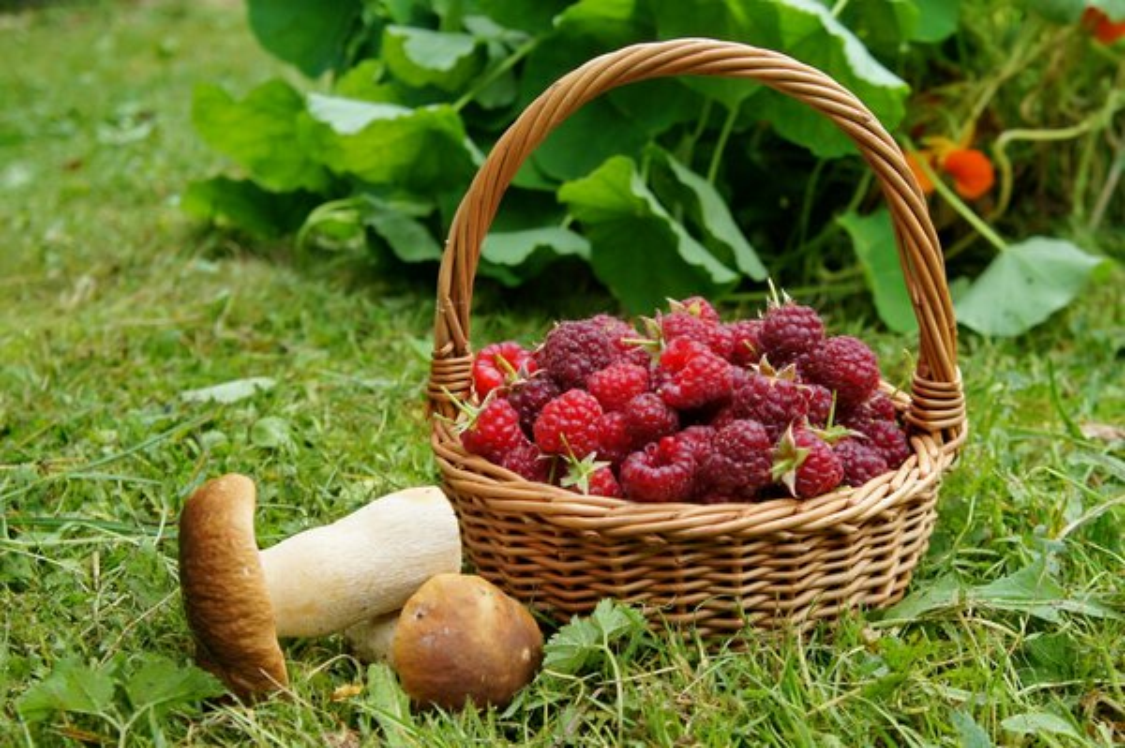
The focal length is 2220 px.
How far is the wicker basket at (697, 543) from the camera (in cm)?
67.3
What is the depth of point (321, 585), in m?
0.657
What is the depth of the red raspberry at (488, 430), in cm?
68.2
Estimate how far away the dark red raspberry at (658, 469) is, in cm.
66.0
